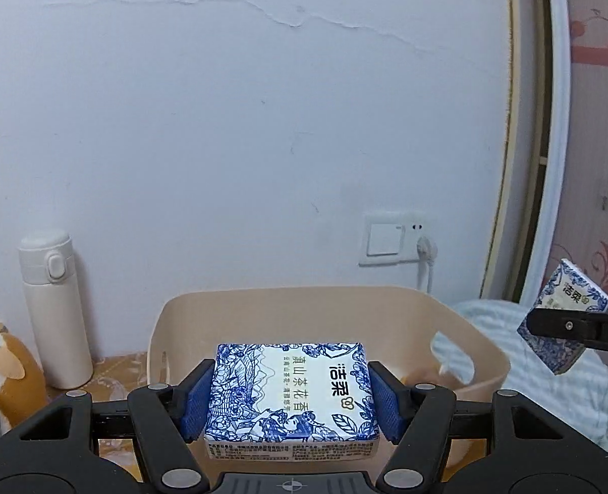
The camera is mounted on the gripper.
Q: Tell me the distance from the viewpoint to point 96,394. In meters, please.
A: 0.366 meters
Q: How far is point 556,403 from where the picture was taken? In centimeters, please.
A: 40.4 centimeters
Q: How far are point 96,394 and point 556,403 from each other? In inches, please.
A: 23.6 inches
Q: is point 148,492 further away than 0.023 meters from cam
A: Yes
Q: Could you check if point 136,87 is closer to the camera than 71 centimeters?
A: Yes
